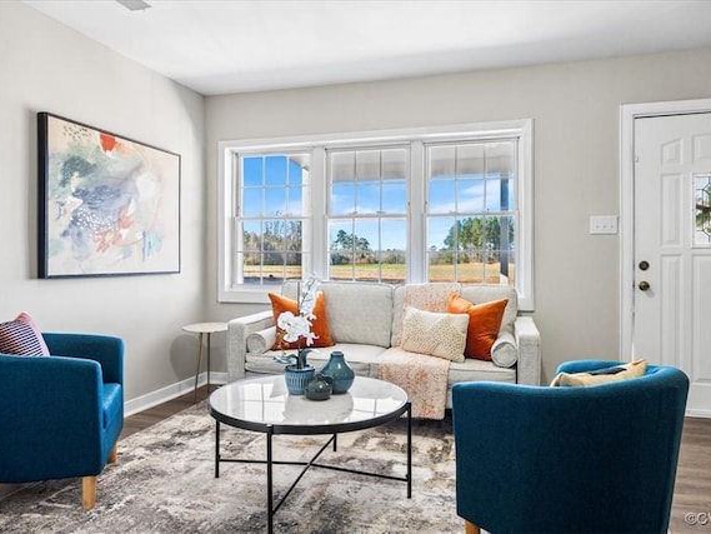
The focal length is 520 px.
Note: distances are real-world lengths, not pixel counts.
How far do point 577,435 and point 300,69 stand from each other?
3.34 meters

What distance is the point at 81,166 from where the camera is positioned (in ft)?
10.6

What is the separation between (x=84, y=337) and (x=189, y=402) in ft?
4.68

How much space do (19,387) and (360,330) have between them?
2226 mm

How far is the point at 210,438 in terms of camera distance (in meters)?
3.12

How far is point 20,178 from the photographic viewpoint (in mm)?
2897

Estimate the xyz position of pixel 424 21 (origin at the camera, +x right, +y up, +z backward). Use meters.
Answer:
(0.42, 1.49, -3.13)

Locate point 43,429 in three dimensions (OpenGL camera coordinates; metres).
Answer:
(-1.31, -0.68, -2.20)

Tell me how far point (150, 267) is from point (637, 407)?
3.38 m

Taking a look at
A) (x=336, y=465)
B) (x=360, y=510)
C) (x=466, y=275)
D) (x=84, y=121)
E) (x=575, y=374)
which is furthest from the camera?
(x=466, y=275)

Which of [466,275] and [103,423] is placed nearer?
[103,423]

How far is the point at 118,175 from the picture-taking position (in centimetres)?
352

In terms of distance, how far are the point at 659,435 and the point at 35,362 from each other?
7.65 feet

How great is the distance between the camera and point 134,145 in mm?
3688

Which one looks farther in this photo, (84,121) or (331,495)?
(84,121)

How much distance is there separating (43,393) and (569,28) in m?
3.47

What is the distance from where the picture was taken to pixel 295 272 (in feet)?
15.0

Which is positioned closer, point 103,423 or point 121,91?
point 103,423

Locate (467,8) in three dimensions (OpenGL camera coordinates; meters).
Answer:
(0.64, 1.48, -2.95)

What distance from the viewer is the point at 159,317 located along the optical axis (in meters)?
4.01

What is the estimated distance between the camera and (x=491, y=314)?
11.2 ft

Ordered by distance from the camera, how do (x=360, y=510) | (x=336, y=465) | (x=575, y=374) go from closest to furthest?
(x=575, y=374), (x=360, y=510), (x=336, y=465)

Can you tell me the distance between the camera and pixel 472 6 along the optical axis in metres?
2.94
